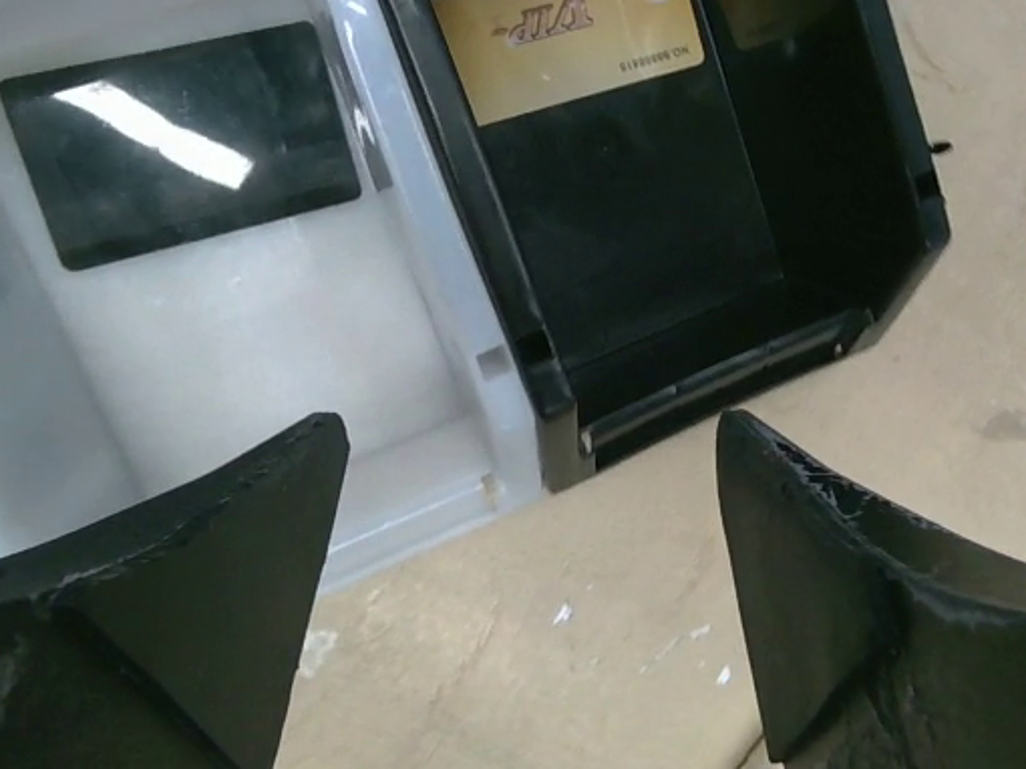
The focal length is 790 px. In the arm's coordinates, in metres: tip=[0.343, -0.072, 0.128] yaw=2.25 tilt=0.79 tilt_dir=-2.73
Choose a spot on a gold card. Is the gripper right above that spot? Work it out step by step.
Gold card: pixel (558, 13)
Going straight down, the gripper lands at: (496, 395)
Offset right in the picture ≈ 0.033 m
Offset up in the picture ≈ 0.108 m
Picture right, in the arm's axes = (cos(yaw), sin(yaw)) = (cos(2.25), sin(2.25)) = (-0.628, 0.778)
Picture up, in the arm's axes = (-sin(yaw), cos(yaw)) = (-0.778, -0.628)
Move = offset right × picture right + offset up × picture up = 0.033 × (-0.628, 0.778) + 0.108 × (-0.778, -0.628) = (-0.105, -0.042) m
New position = tip + move = (0.343, -0.072) + (-0.105, -0.042) = (0.238, -0.114) m
Distance to move = √((-0.105)² + (-0.042)²) = 0.113 m
Lined up (within 0.02 m)? 0.113 ≥ 0.02, so no
